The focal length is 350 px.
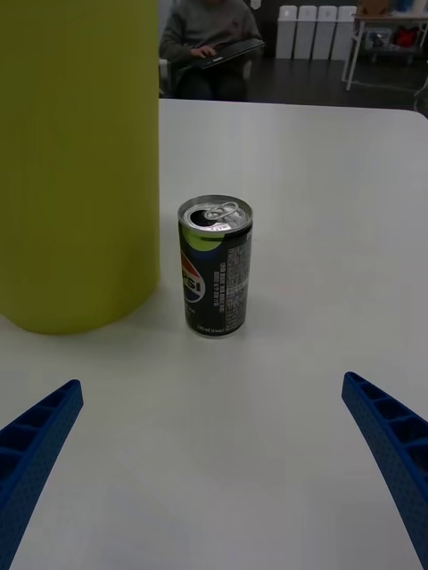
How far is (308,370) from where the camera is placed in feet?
0.858

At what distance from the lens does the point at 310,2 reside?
14.468 feet

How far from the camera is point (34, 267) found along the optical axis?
24.4cm

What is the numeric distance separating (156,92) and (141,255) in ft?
0.399

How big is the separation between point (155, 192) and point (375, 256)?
0.239 metres

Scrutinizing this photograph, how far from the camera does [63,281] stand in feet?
0.846

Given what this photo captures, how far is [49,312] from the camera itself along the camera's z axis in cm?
27.6

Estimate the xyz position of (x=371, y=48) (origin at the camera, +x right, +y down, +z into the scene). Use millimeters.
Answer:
(2095, -3115, 4499)

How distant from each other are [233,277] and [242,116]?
2.014 feet

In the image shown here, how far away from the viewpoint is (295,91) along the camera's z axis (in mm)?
3778

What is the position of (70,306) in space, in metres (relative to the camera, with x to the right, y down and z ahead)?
(-0.110, 0.015, 0.275)

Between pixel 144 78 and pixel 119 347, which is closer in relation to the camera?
pixel 144 78

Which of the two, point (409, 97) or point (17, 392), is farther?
point (409, 97)

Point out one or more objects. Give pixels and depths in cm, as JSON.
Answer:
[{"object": "can", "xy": [215, 264], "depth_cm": 23.9}, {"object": "green bin", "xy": [79, 160], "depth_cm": 20.6}]

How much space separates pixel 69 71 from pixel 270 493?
24.9 cm

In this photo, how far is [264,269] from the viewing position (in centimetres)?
35.6

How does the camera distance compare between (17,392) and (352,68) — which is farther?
(352,68)

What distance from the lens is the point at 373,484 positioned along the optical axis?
200mm
